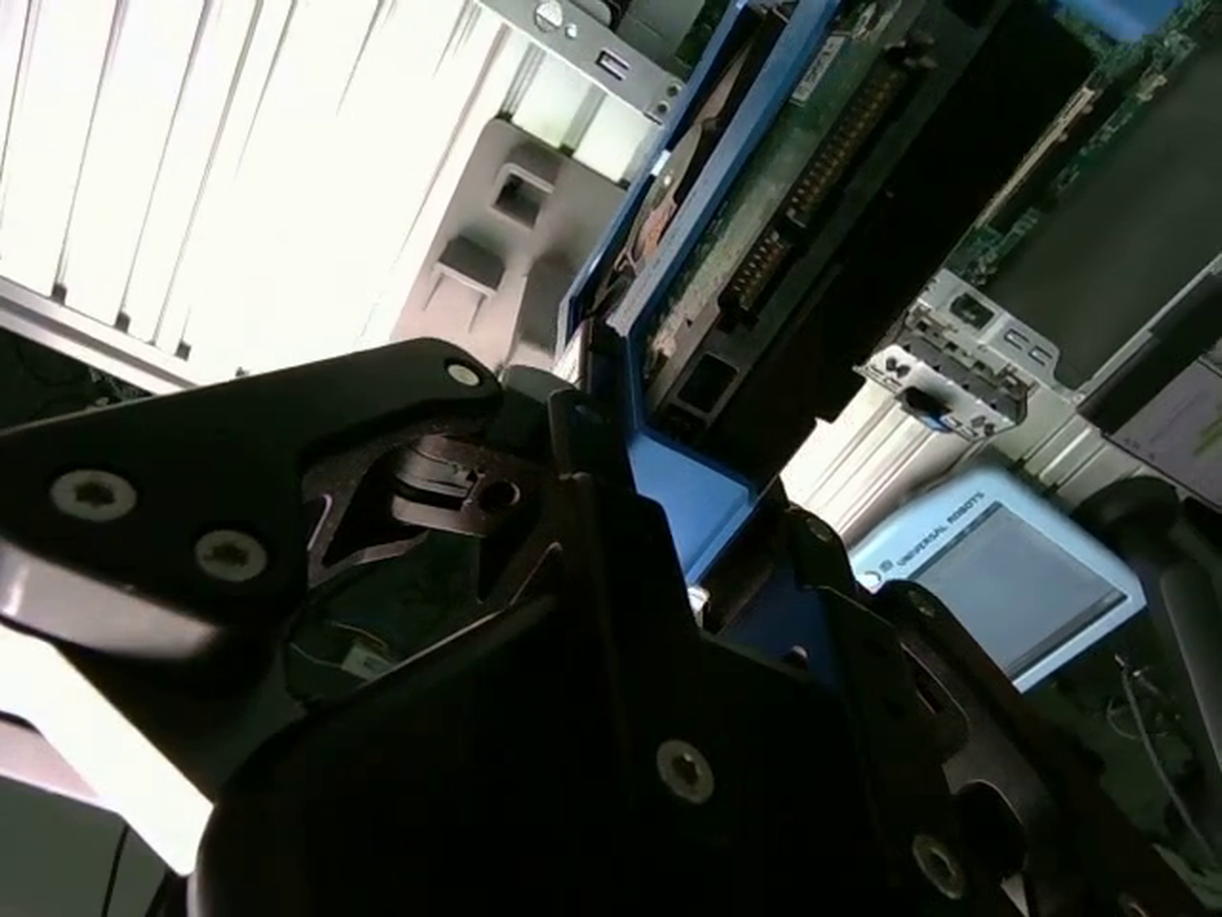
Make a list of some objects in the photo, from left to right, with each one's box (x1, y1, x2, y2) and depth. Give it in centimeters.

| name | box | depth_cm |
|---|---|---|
| gray plastic part | [393, 120, 622, 369] | 41.9 |
| silver metal bracket | [479, 0, 684, 122] | 25.6 |
| green circuit board | [645, 0, 913, 380] | 11.6 |
| silver metal bracket | [859, 269, 1077, 443] | 37.7 |
| green circuit board | [947, 0, 1222, 285] | 40.4 |

